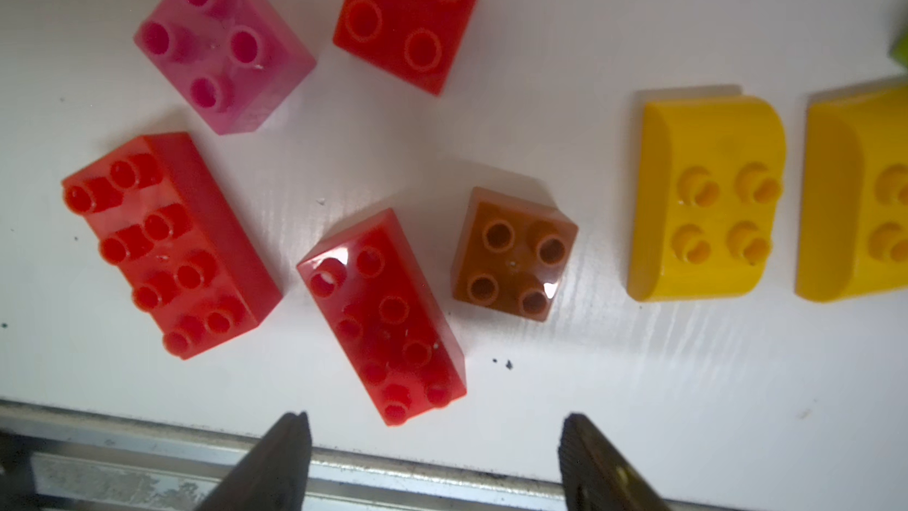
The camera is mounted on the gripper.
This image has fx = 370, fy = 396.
Does the small red plastic brick seen at (147,197) appear on the left or right relative to the tool tip? Answer in a sentence. Answer: Aligning the TCP with the small red plastic brick seen at (147,197) requires a shift to the left.
In the camera's picture, would you move the gripper up or down to point at the small red plastic brick seen at (147,197)? Answer in a sentence. Answer: In the camera picture, the vertical way to aim at the small red plastic brick seen at (147,197) is up.
Depth estimate for the small red plastic brick seen at (147,197), please. Give it in cm. Answer in a sentence. Answer: Along the camera's viewing axis, the small red plastic brick seen at (147,197) is 11.1 centimeters out.
